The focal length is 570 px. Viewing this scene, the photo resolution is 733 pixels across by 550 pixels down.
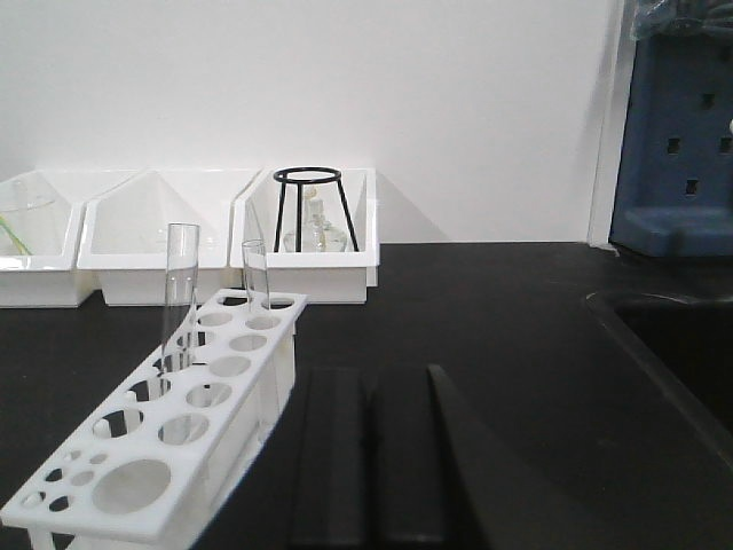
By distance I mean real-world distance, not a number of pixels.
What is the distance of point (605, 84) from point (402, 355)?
48.6cm

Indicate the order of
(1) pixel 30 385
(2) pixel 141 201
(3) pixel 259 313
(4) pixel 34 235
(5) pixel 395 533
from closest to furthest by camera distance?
(5) pixel 395 533 → (3) pixel 259 313 → (1) pixel 30 385 → (4) pixel 34 235 → (2) pixel 141 201

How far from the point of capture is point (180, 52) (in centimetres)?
73.9

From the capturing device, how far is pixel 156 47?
0.737 m

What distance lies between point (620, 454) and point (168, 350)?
1.012 ft

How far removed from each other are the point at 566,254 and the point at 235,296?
507 millimetres

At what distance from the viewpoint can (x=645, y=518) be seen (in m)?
0.343

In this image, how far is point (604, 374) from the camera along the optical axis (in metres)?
0.493

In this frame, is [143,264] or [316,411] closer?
[316,411]

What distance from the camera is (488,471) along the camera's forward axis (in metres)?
0.078

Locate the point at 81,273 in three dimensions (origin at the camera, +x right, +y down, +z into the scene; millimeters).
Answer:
(-311, 18, 626)

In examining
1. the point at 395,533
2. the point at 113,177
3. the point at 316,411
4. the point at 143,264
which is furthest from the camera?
the point at 113,177

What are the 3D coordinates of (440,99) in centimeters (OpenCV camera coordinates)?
(9.9, -21.2, 76.1)

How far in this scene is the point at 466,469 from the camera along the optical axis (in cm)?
7.8

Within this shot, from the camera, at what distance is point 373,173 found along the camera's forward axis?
766 mm

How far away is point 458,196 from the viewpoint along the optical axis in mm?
808

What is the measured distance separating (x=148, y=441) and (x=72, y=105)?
644mm

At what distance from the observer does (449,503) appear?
0.251ft

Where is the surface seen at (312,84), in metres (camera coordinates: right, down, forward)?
(-0.072, -0.229, 0.754)

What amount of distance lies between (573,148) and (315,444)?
0.778 m

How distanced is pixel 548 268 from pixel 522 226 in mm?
112

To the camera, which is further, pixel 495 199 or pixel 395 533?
pixel 495 199

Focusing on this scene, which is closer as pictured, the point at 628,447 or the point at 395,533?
the point at 395,533
